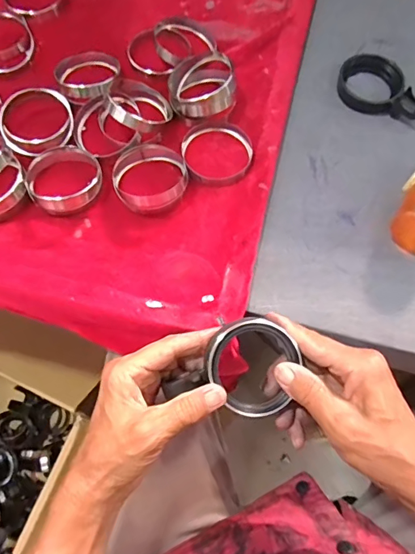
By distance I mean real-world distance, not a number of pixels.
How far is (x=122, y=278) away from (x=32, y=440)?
0.732 meters

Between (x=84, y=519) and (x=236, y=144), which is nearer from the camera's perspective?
(x=84, y=519)

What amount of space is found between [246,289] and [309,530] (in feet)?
0.750

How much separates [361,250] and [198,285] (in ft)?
0.548

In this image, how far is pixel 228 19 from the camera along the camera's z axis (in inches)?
21.28

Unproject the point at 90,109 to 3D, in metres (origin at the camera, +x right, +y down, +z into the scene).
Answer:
(-0.123, -0.176, 0.468)

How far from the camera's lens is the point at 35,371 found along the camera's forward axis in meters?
0.721

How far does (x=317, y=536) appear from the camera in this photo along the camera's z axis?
0.405 meters

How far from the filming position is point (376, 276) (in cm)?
42.9

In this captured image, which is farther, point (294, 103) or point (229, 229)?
point (294, 103)

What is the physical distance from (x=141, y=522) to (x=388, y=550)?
240 mm

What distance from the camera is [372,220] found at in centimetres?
44.9

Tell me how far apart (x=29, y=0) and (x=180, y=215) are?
1.125 feet

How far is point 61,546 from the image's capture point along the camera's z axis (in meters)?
0.297

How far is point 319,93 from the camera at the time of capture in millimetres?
506

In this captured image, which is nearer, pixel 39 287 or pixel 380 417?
pixel 380 417

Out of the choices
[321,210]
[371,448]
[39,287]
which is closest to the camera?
[371,448]

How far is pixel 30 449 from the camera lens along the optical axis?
95.1 centimetres

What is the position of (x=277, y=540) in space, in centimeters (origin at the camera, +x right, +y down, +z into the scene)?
(6.2, 23.2, 39.2)

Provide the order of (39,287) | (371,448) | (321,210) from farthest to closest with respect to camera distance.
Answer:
(321,210)
(39,287)
(371,448)

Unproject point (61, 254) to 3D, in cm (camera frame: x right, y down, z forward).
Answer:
(-13.6, -2.1, 41.4)

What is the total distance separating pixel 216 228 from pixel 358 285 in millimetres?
146

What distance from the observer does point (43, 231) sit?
16.58 inches
